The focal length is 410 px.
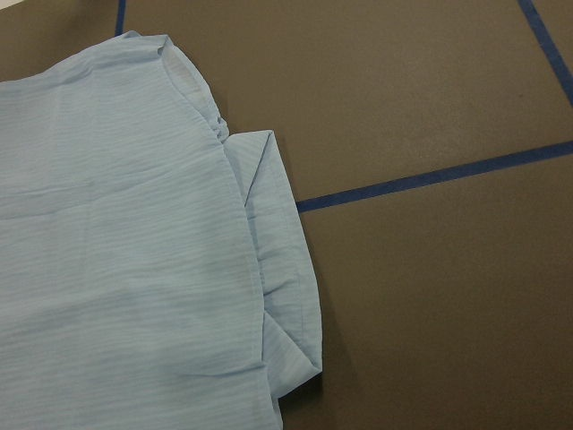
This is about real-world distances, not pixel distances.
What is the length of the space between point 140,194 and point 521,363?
311 mm

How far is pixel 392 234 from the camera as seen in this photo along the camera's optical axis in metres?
0.294

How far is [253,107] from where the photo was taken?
14.92 inches

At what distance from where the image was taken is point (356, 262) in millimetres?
292

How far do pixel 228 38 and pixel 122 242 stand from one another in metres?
0.232

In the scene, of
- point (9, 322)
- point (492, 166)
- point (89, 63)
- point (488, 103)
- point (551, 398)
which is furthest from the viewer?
point (89, 63)

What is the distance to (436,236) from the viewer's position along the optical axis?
0.936ft

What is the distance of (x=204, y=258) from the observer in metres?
0.320

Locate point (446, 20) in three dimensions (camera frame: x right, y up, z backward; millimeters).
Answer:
(139, 169, -362)

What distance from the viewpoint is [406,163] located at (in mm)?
315

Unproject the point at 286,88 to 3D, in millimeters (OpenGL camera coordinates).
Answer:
(-1, 114, -378)

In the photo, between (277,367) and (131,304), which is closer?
(277,367)

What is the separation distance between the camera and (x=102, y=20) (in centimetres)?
49.7

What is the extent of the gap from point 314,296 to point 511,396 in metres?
0.129

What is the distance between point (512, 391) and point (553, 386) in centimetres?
2.2

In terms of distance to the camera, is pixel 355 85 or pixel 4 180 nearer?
pixel 355 85

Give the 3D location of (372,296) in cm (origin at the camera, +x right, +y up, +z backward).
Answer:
(5.8, -5.6, -28.0)

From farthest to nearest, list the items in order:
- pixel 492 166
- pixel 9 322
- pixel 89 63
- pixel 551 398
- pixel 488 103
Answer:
pixel 89 63 > pixel 9 322 > pixel 488 103 > pixel 492 166 > pixel 551 398

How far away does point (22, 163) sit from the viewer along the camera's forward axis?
16.78 inches

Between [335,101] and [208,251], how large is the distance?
166 mm

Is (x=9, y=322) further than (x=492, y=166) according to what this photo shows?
Yes

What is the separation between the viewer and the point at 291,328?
0.282 meters

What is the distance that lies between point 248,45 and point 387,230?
24.3cm
